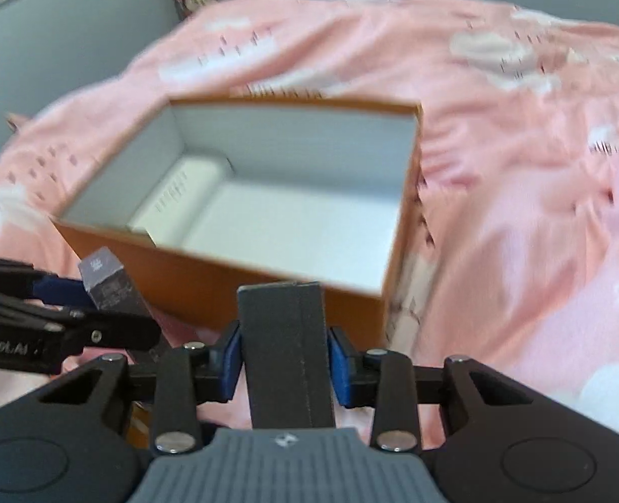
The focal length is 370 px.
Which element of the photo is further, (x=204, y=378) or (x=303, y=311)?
(x=303, y=311)

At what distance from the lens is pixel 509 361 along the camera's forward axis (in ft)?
0.701

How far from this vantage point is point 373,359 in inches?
3.85

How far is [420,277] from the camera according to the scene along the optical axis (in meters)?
0.333

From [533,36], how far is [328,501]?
0.853 meters

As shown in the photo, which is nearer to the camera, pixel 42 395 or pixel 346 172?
pixel 42 395

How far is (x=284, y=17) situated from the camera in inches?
32.90

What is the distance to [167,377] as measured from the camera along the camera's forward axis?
0.261 feet

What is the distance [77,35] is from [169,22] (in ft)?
2.297

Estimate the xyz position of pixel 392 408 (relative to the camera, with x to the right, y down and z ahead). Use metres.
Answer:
(0.017, 0.032, 0.070)

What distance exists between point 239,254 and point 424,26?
1.579 feet

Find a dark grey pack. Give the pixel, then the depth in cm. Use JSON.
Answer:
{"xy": [286, 347], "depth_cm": 12.4}

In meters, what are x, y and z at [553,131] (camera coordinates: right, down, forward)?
(0.378, -0.179, 0.471)

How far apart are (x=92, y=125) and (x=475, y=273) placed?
63.0 cm

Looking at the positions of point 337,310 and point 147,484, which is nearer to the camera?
point 147,484

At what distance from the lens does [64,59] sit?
1296 mm

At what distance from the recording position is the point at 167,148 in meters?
0.437

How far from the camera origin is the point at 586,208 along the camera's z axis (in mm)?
269
